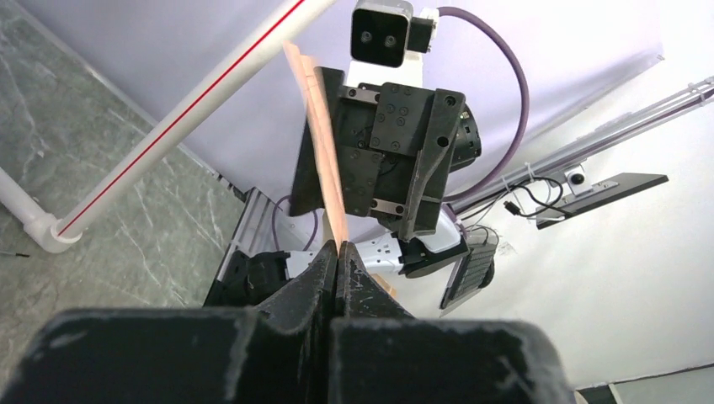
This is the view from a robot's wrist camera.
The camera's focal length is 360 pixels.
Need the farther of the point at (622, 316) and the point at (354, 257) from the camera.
The point at (622, 316)
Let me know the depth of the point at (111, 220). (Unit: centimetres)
~55.3 cm
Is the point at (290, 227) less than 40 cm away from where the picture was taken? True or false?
False
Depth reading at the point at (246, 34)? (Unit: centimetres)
~64.4 cm
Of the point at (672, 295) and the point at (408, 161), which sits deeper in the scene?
The point at (672, 295)
